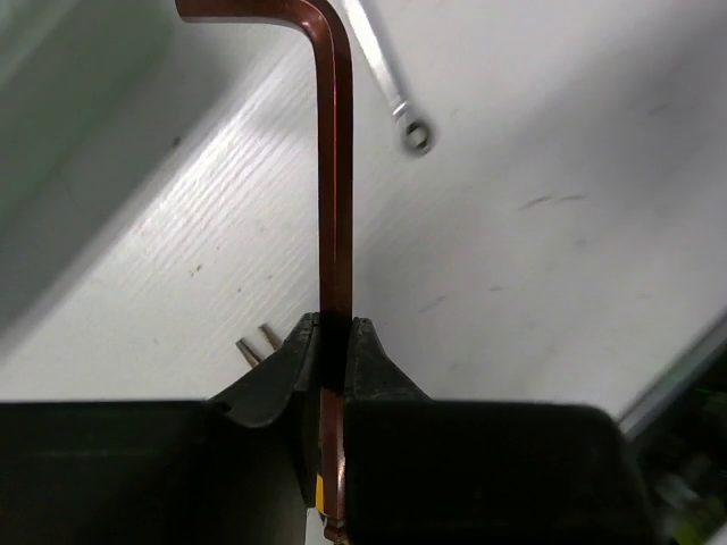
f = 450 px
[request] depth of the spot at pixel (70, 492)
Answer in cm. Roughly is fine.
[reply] 3 cm
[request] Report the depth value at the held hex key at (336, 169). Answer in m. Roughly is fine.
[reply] 0.12 m
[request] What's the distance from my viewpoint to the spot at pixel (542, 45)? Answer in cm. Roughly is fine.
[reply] 23 cm
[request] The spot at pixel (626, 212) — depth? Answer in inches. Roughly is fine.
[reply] 10 in
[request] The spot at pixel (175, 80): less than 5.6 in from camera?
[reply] no
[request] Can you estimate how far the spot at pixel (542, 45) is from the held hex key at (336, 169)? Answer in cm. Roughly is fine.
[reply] 17 cm
